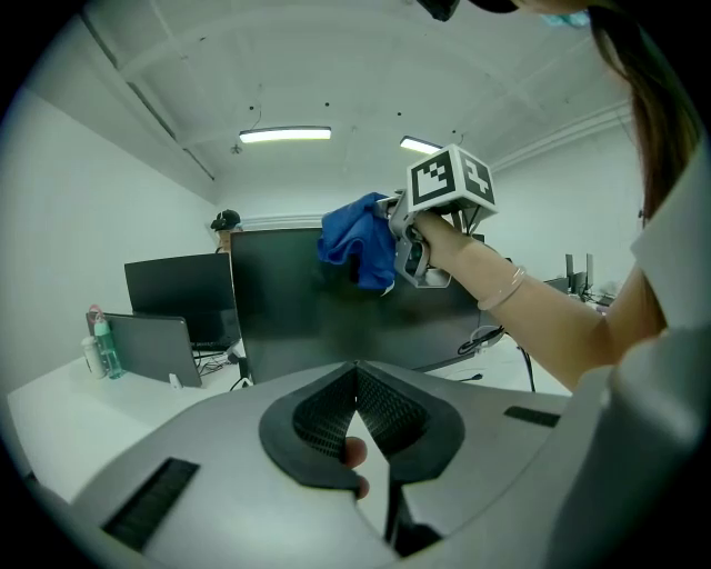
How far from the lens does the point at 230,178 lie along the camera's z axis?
254.3cm

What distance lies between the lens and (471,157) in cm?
13.3

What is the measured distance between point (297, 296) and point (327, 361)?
0.157 meters

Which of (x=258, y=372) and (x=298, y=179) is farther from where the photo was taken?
(x=298, y=179)

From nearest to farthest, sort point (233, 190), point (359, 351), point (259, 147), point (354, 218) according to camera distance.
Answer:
point (354, 218) < point (359, 351) < point (259, 147) < point (233, 190)

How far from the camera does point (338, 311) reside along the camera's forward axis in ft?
1.091

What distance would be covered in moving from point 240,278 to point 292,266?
10.8 cm

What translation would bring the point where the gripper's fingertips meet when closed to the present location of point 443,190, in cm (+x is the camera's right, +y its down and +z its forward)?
(7.9, -14.3, 2.9)

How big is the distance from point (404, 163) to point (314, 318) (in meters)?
3.701

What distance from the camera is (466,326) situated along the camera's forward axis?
0.407 metres

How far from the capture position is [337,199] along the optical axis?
9.719 ft

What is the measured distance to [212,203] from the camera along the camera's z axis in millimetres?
2460

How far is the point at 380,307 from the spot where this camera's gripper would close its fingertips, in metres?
0.243

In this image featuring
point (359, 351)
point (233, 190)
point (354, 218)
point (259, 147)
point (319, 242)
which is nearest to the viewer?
point (354, 218)

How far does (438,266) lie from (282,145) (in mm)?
3316

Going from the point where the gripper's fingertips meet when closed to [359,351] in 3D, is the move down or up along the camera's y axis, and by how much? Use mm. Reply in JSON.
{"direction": "down", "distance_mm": 97}

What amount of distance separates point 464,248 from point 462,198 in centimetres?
5.8

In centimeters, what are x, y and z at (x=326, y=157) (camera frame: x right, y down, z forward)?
(-51.8, -232.6, 264.4)

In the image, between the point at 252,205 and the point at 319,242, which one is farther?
the point at 252,205

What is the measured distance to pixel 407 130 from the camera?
2.072 metres

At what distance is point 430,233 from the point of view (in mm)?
197

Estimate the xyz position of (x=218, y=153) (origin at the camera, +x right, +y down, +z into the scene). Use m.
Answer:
(-2.394, -2.285, 2.017)

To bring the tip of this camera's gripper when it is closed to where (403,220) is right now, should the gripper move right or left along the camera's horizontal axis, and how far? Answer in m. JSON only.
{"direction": "right", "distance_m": 0.052}

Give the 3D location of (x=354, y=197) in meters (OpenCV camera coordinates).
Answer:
(0.013, -1.657, 3.014)

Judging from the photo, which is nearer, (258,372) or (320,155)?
(258,372)

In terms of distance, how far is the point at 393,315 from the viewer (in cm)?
35.7

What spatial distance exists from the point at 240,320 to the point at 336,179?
332.1 cm
